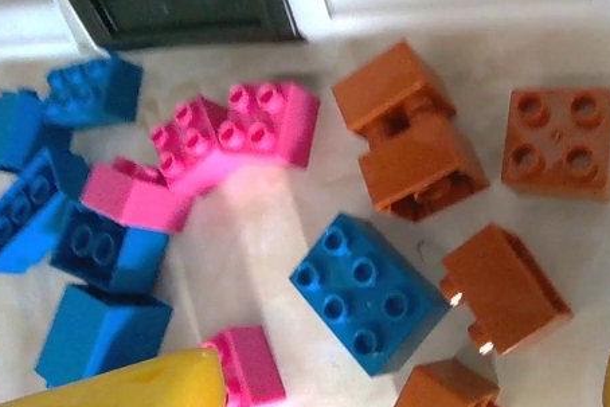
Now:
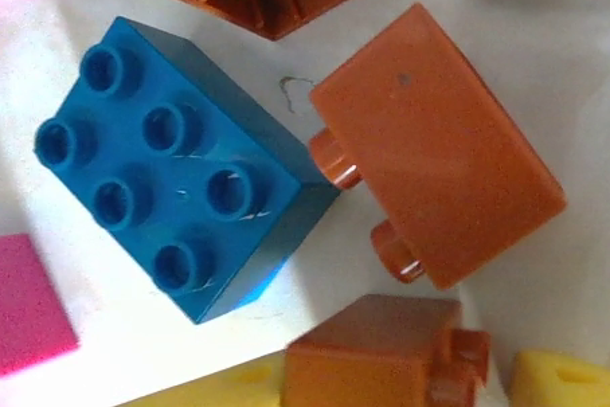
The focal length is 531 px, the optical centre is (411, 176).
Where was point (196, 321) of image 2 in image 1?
[371, 375]
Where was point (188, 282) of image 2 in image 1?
[371, 352]
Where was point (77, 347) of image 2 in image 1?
[285, 397]
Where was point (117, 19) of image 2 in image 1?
[340, 214]
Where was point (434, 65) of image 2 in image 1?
[499, 251]
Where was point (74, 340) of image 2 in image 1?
[284, 392]
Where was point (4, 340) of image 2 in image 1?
[256, 386]
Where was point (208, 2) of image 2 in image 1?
[391, 211]
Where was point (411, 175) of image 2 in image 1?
[488, 301]
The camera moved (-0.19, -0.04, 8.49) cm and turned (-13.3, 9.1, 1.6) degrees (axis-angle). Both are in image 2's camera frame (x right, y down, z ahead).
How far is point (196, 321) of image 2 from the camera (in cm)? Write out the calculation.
In image 1: (371, 375)
Lens distortion: small
Corrected for the turn = (371, 375) rotated by (13.3, -9.1, -1.6) degrees = (293, 248)
Disparity in x = 293 − 196 = 97 px
Pixels from centre = 293 − 411 = -118 px
Depth = (focal length × move right − pixels from centre × move ahead) / disparity = (531 × (-0.19) − (-118) × 8.49) / 97 = (-100.89 − (-1001.82)) / 97 = 900.93 / 97 = 9.3 cm
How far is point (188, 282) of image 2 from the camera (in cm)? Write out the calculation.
In image 1: (371, 352)
Lens distortion: small
Corrected for the turn = (371, 352) rotated by (13.3, -9.1, -1.6) degrees = (291, 227)
Disparity in x = 291 − 188 = 103 px
Pixels from centre = 291 − 411 = -120 px
Depth = (focal length × move right − pixels from centre × move ahead) / disparity = (531 × (-0.19) − (-120) × 8.49) / 103 = (-100.89 − (-1018.8)) / 103 = 917.91 / 103 = 8.9 cm
